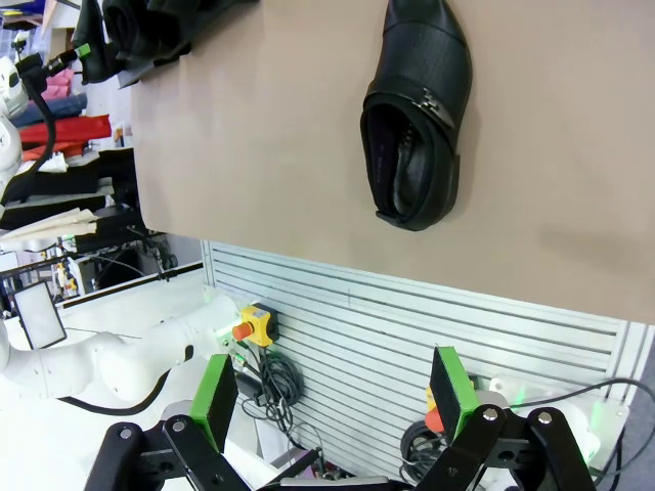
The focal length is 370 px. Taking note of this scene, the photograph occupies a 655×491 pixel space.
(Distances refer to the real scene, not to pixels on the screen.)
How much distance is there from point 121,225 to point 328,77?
96.43 inches

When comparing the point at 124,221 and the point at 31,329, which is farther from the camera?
the point at 124,221

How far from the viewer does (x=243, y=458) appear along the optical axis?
0.974 meters

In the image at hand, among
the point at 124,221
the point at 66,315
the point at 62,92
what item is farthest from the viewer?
the point at 124,221

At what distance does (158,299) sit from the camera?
1130mm

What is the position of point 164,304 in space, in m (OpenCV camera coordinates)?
(-0.533, 0.172, 1.138)

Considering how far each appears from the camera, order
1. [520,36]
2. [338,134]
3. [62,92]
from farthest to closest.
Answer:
[62,92] > [338,134] > [520,36]

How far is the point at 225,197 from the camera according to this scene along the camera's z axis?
0.654 m

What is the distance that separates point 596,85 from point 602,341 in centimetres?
34.8

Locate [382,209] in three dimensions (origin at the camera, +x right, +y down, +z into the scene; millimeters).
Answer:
(55, -42, 360)

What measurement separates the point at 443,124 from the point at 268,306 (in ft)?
2.187

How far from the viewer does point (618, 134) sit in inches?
9.97

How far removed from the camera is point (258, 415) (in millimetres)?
1024

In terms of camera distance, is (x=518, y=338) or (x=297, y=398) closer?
(x=518, y=338)

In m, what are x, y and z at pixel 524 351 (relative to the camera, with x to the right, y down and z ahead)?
(0.300, 0.151, 0.495)

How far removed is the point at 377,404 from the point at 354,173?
1.647 ft

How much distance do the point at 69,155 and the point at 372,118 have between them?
1.968m

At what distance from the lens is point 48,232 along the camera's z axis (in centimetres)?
157.3

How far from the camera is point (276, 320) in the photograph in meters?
0.872

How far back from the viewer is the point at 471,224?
37.9cm

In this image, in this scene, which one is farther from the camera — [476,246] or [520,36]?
[476,246]

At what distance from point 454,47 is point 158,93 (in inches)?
27.29

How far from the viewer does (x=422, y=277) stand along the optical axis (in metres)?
0.435
